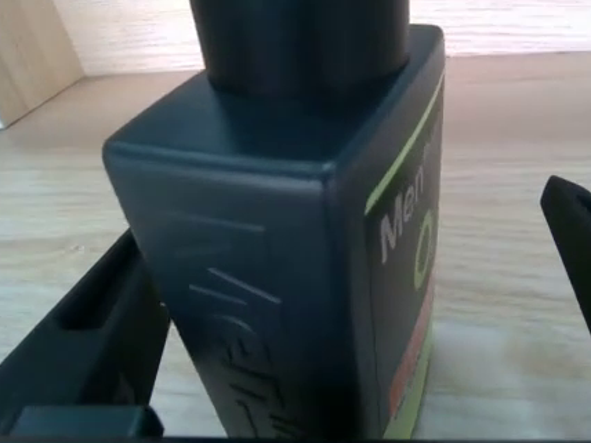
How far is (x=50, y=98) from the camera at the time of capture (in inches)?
15.94

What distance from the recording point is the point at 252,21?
0.062 meters

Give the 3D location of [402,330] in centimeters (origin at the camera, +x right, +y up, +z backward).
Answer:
(2.1, -2.2, -8.9)

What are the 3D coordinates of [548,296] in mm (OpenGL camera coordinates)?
(94, -28, -159)

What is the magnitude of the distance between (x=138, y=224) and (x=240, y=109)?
0.022 metres

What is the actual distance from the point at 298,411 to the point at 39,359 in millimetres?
42

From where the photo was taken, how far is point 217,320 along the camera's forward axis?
75mm

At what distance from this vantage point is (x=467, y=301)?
0.537 ft

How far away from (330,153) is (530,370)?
0.124 metres

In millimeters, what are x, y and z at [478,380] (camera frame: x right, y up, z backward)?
(58, -51, -140)

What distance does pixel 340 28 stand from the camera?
0.203ft

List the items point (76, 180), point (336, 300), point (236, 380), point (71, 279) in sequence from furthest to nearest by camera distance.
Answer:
point (76, 180) → point (71, 279) → point (236, 380) → point (336, 300)

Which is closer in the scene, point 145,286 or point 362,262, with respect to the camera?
point 362,262

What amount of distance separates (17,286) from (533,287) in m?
0.216

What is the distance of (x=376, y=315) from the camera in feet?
0.237

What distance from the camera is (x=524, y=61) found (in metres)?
0.320

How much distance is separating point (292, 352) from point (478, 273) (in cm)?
12.5

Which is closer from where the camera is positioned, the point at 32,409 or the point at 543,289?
the point at 32,409

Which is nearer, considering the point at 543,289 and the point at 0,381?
the point at 0,381

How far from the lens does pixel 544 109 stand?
26.1 cm

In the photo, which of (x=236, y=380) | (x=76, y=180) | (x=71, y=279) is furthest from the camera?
(x=76, y=180)

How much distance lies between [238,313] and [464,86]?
0.932ft

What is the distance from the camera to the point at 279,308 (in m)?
0.066
